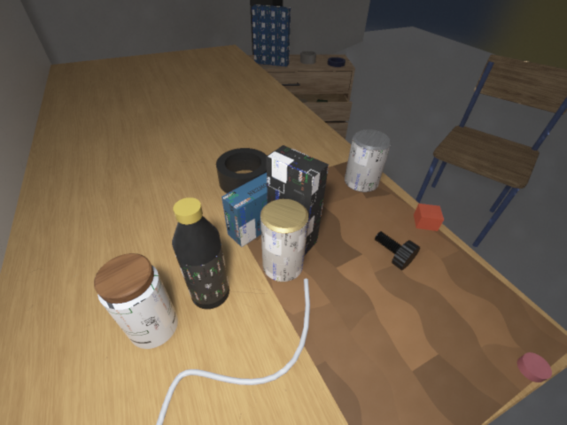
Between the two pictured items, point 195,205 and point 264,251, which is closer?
point 195,205

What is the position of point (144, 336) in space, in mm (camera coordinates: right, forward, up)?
(-169, 368, -151)

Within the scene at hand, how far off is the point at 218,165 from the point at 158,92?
545 millimetres

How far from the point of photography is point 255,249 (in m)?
0.522

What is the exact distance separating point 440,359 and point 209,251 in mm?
331

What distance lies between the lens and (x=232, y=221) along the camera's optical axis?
0.498 meters

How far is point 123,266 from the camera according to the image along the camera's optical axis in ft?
1.101

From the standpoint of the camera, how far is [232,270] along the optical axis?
0.490m

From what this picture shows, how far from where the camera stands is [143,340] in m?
0.375

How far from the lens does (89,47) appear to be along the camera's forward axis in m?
1.994

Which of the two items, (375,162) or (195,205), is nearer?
(195,205)

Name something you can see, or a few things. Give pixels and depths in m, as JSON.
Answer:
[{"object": "bottle", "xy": [199, 255], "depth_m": 0.355}, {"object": "block", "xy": [428, 217], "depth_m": 0.544}, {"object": "can", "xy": [283, 239], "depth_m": 0.401}]

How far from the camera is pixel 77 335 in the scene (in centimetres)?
40.9

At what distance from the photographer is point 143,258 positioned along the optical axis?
1.132 ft

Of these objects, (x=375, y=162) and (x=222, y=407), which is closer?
(x=222, y=407)

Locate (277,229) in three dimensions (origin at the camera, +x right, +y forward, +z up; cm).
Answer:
(-0.7, 39.3, -2.3)

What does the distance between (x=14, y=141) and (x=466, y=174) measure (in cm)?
249.2

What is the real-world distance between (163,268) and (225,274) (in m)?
0.132
